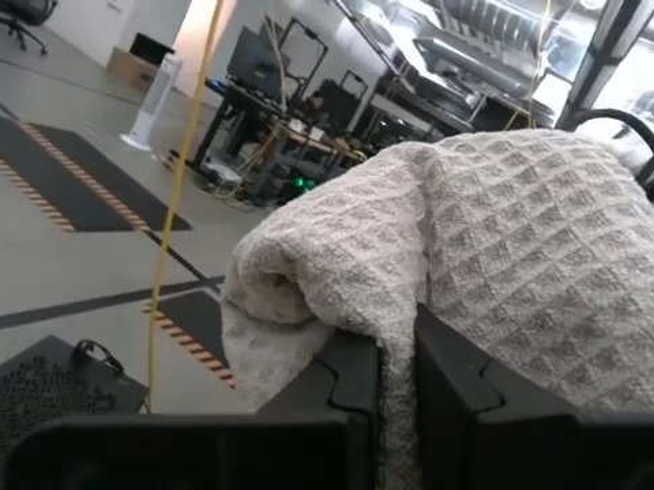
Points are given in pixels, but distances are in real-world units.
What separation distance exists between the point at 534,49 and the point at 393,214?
4.469m

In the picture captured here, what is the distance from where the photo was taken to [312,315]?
0.104m

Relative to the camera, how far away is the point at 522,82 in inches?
181.35

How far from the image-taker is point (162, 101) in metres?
3.954

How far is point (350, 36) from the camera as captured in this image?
528.9 cm

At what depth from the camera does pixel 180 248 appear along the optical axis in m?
2.857

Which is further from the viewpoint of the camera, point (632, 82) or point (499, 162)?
point (632, 82)

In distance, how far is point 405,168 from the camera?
0.129 metres

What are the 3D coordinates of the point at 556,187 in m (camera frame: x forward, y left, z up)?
(0.116, -0.062, 0.016)

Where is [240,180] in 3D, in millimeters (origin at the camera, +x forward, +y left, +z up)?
(4227, 814, 611)

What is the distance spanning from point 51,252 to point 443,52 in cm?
450.3

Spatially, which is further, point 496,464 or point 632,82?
point 632,82

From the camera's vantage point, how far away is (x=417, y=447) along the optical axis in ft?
0.280

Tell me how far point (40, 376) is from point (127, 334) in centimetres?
113.5

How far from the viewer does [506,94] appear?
189.84 inches

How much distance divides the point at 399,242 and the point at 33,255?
238.3 centimetres

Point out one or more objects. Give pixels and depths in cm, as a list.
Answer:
- grey towel (395, 334): 8.6 cm

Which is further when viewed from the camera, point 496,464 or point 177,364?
point 177,364
